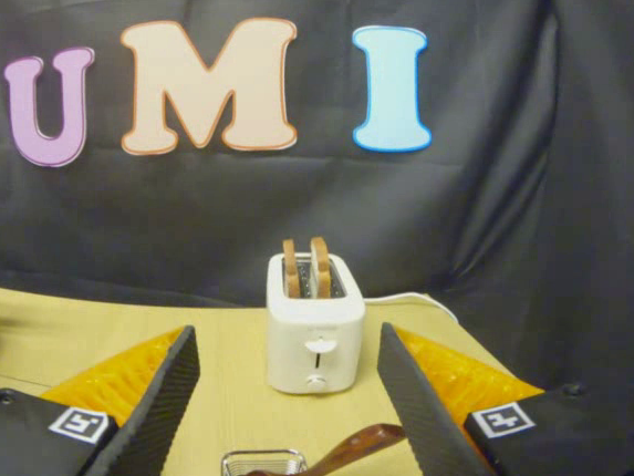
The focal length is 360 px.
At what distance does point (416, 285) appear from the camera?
0.837 m

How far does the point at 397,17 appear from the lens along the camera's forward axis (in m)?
0.605

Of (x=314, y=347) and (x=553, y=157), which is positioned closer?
(x=314, y=347)

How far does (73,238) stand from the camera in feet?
2.243

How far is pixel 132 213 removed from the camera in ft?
2.254

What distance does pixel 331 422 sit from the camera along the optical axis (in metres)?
0.421

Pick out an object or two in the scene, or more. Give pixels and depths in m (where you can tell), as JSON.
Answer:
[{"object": "chopstick holder", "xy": [236, 468]}, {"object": "bench", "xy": [234, 404], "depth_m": 0.436}]

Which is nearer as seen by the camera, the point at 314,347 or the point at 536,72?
the point at 314,347

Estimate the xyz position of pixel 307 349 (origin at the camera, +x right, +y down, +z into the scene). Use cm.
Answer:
(-1.0, 16.1, 43.2)

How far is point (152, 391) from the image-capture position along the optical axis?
0.303 feet

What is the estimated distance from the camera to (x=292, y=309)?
1.415 ft

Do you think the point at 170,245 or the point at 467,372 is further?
the point at 170,245

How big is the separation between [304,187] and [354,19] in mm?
425

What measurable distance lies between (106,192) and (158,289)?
284 mm

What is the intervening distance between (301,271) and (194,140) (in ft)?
1.196

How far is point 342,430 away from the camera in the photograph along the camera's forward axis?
1.333 ft

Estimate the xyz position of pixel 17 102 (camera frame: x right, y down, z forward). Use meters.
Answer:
(-0.684, -0.321, 0.529)

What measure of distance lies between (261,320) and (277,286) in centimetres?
20.6
